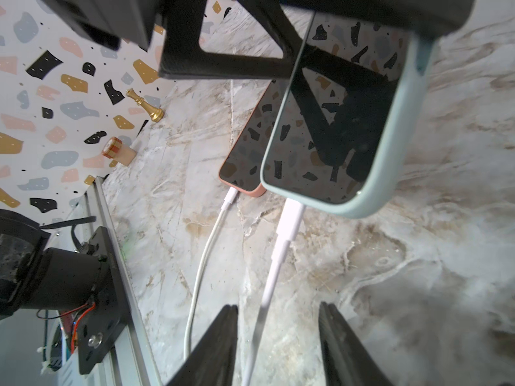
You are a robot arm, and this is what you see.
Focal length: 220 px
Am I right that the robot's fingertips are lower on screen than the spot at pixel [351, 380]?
no
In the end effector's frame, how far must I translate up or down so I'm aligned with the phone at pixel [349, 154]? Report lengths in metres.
up: 0.065
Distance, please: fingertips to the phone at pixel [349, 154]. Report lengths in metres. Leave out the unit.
0.070
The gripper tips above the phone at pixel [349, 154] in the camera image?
no
